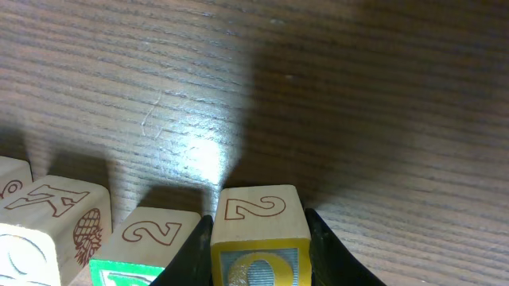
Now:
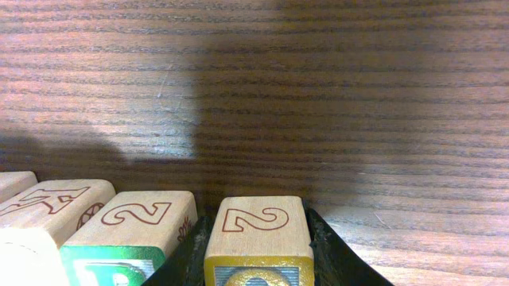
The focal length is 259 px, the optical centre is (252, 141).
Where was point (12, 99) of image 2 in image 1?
[15, 97]
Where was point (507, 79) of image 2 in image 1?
[431, 173]
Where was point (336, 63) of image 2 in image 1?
[296, 131]
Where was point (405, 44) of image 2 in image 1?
[355, 129]
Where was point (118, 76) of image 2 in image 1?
[111, 100]
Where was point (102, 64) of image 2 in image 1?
[99, 87]
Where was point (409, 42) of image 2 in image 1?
[359, 128]
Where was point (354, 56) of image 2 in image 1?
[312, 129]
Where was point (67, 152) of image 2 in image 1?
[56, 151]
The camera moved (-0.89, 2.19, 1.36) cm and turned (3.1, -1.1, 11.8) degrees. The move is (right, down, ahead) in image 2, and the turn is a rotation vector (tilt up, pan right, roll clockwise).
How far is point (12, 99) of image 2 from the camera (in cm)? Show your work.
In image 1: (15, 97)
Lens distortion: small
Corrected for the turn = (15, 97) rotated by (-3.1, 1.1, -11.8) degrees = (22, 160)
Parallax in y = 160 − 99 = 61 px
Pixels from centre = 160 − 141 = 19 px
Depth = (focal length × move down − pixels from centre × move ahead) ÷ parallax = (259 × 2.19 − 19 × 1.36) ÷ 61 = (567.21 − 25.84) ÷ 61 = 541.37 ÷ 61 = 8.9 cm
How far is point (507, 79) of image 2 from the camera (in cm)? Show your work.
In image 1: (431, 173)
Lens distortion: small
Corrected for the turn = (431, 173) rotated by (-3.1, 1.1, -11.8) degrees = (443, 149)
Parallax in y = 149 − 79 = 70 px
Pixels from centre = 149 − 141 = 8 px
Depth = (focal length × move down − pixels from centre × move ahead) ÷ parallax = (259 × 2.19 − 8 × 1.36) ÷ 70 = (567.21 − 10.88) ÷ 70 = 556.33 ÷ 70 = 7.9 cm
